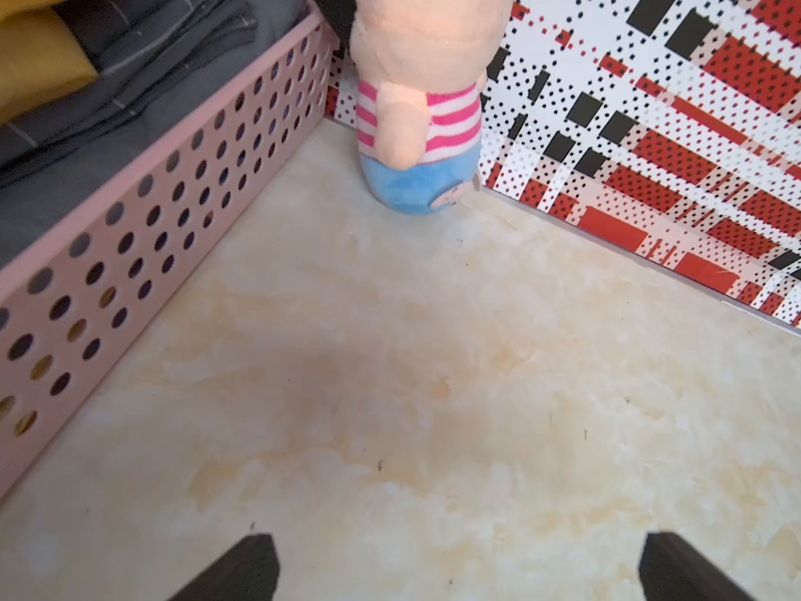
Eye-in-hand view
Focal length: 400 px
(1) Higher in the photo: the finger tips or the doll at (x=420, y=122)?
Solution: The doll at (x=420, y=122)
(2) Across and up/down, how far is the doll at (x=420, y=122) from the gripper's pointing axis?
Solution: Left by 18 mm; up by 85 mm
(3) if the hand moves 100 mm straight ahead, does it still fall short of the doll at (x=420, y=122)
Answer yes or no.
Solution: Yes
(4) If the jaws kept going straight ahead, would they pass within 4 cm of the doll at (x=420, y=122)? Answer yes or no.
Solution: No
